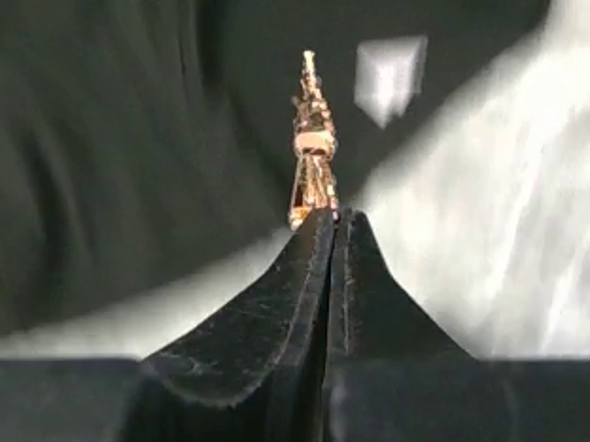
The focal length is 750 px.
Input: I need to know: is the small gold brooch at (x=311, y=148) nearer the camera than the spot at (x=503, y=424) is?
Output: No
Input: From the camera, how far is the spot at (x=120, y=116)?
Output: 0.341m
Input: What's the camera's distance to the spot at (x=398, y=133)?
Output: 0.332m
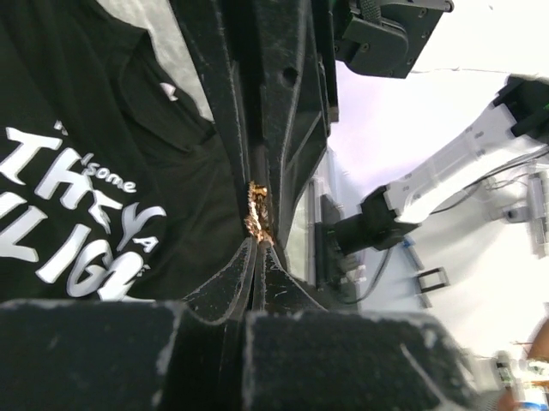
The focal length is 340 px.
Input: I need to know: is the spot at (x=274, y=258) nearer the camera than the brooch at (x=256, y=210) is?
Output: Yes
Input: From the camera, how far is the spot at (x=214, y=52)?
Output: 0.141m
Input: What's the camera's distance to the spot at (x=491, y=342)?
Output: 1.362m
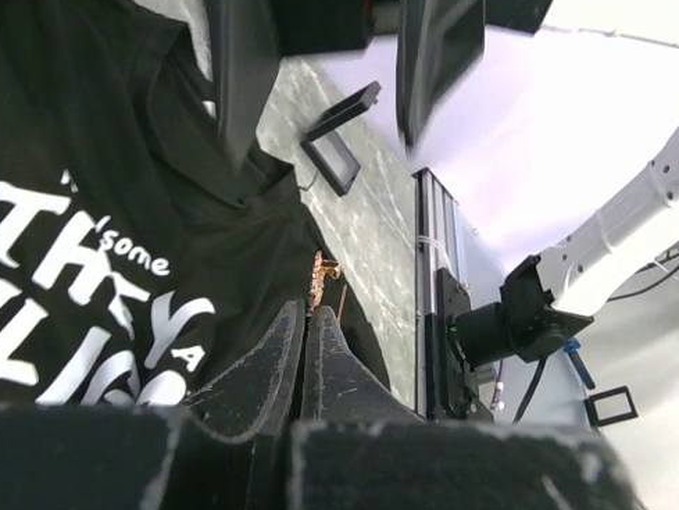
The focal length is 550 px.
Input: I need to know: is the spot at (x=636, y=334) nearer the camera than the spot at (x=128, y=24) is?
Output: No
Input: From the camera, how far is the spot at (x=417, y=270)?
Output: 0.644m
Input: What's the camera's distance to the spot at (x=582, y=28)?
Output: 0.302m
